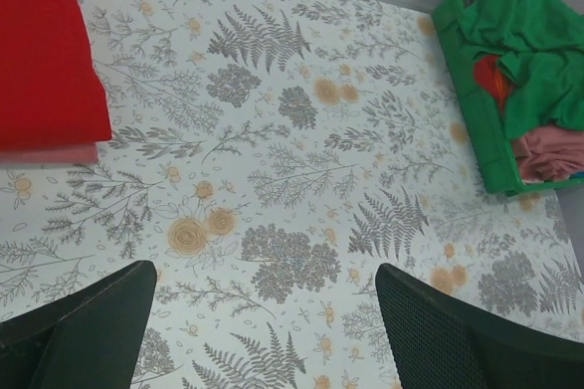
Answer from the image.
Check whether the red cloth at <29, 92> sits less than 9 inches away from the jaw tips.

No.

